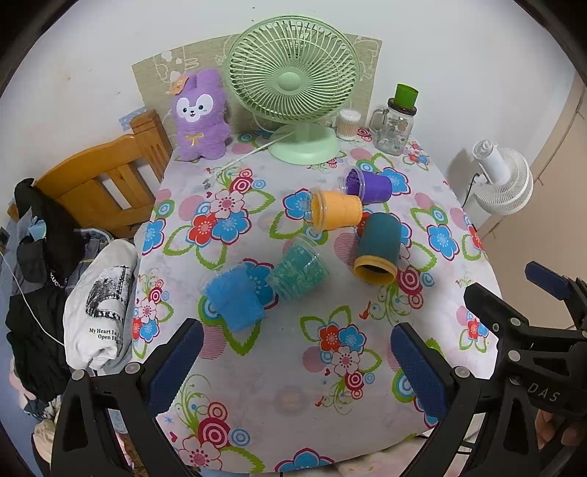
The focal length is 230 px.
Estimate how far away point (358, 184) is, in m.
0.398
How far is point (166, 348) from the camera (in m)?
0.080
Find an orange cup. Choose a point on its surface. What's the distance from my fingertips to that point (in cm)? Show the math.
Where the fingertips would meet: at (295, 314), depth ≈ 13.1 cm
Orange cup: at (333, 211), depth ≈ 33.4 cm
Forward = object depth - fingertip depth = 33.4 - 13.1 = 20.3 cm
Right of the fingertips ≈ 5.7 cm
Down from the fingertips ≈ -10.2 cm
Distance = sqrt(forward^2 + right^2 + down^2) = sqrt(20.3^2 + 5.7^2 + (-10.2)^2) = 23.4 cm
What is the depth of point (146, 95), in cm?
36.2
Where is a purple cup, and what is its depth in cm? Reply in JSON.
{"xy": [371, 188], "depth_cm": 37.1}
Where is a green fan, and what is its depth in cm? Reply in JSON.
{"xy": [292, 68], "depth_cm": 24.6}
